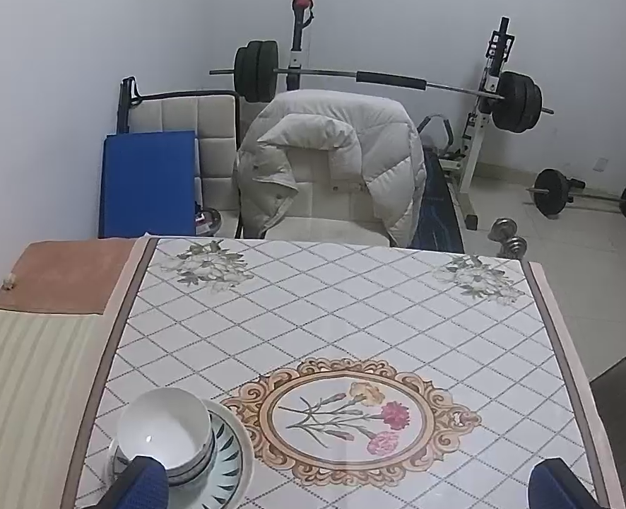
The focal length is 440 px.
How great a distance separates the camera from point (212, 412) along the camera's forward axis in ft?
1.747

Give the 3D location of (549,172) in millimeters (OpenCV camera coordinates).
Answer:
(1318, -517, 2205)

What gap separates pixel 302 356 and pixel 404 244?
0.820 metres

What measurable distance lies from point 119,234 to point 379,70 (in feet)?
5.229

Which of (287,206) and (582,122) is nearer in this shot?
(287,206)

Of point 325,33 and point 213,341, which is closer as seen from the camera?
point 213,341

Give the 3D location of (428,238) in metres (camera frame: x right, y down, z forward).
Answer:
(0.487, -0.076, 1.817)

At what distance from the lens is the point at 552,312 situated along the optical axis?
2.465 feet

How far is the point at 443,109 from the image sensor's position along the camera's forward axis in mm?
2231

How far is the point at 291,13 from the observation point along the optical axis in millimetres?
1974

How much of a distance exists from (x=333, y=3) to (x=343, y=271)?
1.733 meters

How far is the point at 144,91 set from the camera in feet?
4.614

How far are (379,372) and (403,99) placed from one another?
191.4cm

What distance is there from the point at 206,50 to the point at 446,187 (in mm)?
1379

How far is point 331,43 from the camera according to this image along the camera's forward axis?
2075mm

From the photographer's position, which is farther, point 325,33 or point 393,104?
point 325,33

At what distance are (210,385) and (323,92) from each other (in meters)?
0.952

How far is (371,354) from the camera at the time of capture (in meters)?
0.663

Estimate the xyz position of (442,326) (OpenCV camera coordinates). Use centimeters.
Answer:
(22.0, 12.0, 71.1)

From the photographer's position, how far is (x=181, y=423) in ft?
1.519

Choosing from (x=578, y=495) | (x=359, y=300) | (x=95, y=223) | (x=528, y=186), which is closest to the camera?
(x=578, y=495)

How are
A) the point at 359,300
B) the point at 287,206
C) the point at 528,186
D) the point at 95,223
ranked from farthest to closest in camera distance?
the point at 528,186
the point at 287,206
the point at 95,223
the point at 359,300

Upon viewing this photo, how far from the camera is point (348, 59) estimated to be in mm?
2121
